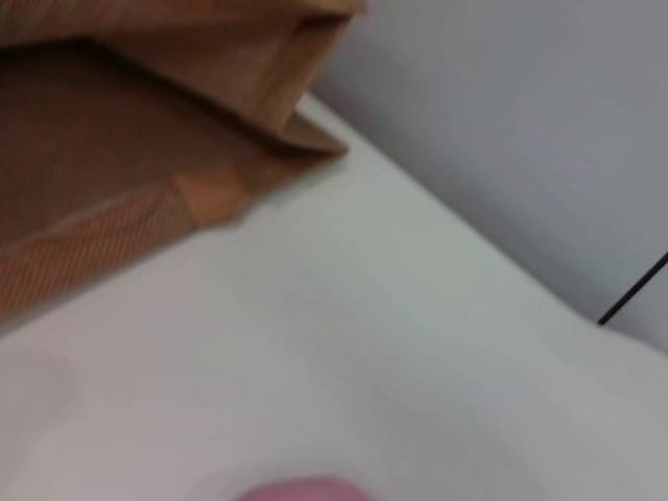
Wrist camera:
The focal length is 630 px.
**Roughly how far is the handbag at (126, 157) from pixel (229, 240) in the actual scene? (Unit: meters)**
0.077 meters or so.

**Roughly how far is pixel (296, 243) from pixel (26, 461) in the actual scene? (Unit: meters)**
0.172 meters or so.

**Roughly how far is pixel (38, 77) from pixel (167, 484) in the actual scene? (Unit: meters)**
0.266 meters or so.

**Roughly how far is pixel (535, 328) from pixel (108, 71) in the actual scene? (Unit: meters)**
0.310 meters or so.

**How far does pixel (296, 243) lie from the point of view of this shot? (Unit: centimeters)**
It's about 35.9 centimeters away.

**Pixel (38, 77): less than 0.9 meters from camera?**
Yes.

